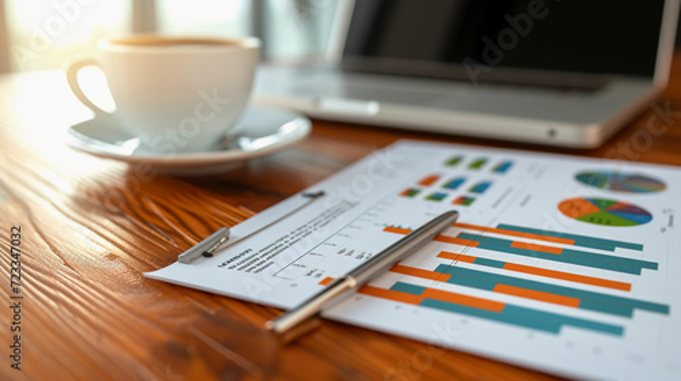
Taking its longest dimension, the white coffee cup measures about 4.3 in.
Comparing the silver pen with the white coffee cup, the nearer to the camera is the silver pen.
